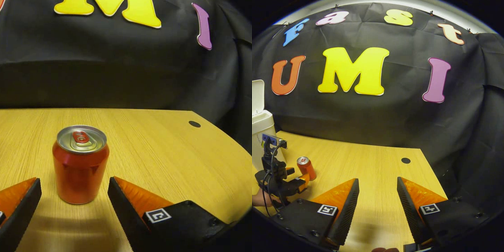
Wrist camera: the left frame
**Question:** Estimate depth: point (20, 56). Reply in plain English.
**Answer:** Point (20, 56) appears at a camera distance of 26.7 centimetres.

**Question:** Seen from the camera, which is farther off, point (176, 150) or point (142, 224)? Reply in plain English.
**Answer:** Of point (176, 150) and point (142, 224), the one sitting further away is point (176, 150).

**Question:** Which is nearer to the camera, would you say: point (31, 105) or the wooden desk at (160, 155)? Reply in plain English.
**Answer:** Of point (31, 105) and the wooden desk at (160, 155), the lower depth value goes to the wooden desk at (160, 155).

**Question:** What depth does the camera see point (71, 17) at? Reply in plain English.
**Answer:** The distance between the lens and point (71, 17) is 26.5 centimetres.

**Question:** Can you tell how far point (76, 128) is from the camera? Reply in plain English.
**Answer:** The distance from the camera to point (76, 128) is 15.0 centimetres.

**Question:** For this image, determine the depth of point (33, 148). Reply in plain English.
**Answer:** By my estimate, point (33, 148) is 24.2 centimetres from the camera.

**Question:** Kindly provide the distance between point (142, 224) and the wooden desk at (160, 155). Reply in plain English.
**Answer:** Between point (142, 224) and the wooden desk at (160, 155), the distance is 24.6 centimetres.

